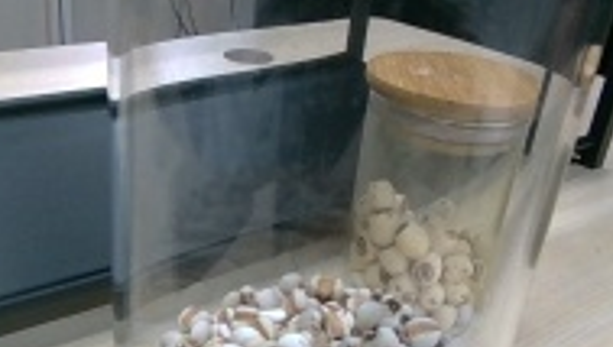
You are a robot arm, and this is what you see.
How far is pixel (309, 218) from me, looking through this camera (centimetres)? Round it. around 8 cm
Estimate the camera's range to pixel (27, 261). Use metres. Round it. around 0.26 m
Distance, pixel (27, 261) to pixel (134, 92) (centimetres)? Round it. around 19 cm
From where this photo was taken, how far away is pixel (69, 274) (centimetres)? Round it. around 25 cm
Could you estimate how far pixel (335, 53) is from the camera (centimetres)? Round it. around 8 cm
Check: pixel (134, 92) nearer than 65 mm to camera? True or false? false
